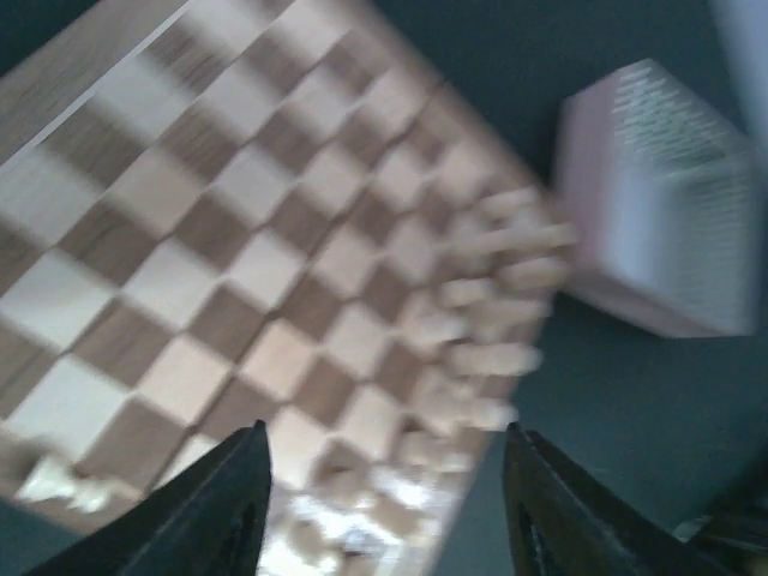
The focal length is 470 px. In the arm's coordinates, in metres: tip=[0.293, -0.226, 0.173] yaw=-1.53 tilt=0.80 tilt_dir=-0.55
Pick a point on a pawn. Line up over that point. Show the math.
Pawn: pixel (547, 270)
Where the gripper would land: (242, 411)
Gap right in the picture ≈ 0.156 m
Gap up in the picture ≈ 0.076 m
Picture right, in the arm's axes = (cos(yaw), sin(yaw)) = (cos(-1.53), sin(-1.53)) = (0.041, -0.999)
Picture up, in the arm's axes = (-sin(yaw), cos(yaw)) = (0.999, 0.041)
Move = gap right × picture right + gap up × picture up = 0.156 × (0.041, -0.999) + 0.076 × (0.999, 0.041) = (0.082, -0.153) m
Goal = tip + move = (0.293, -0.226) + (0.082, -0.153) = (0.375, -0.379) m
Length of the move = √(0.082² + (-0.153)²) = 0.174 m
Lined up already (within 0.02 m)? 0.174 ≥ 0.02, so no
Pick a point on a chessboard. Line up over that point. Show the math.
Chessboard: pixel (228, 225)
Where the gripper would land: (242, 411)
Gap right in the picture ≈ -0.013 m
Gap up in the picture ≈ 0.086 m
Picture right, in the arm's axes = (cos(yaw), sin(yaw)) = (cos(-1.53), sin(-1.53)) = (0.041, -0.999)
Picture up, in the arm's axes = (-sin(yaw), cos(yaw)) = (0.999, 0.041)
Move = gap right × picture right + gap up × picture up = -0.013 × (0.041, -0.999) + 0.086 × (0.999, 0.041) = (0.085, 0.017) m
Goal = tip + move = (0.293, -0.226) + (0.085, 0.017) = (0.378, -0.209) m
Length of the move = √(0.085² + 0.017²) = 0.087 m
Lined up already (within 0.02 m)? 0.087 ≥ 0.02, so no
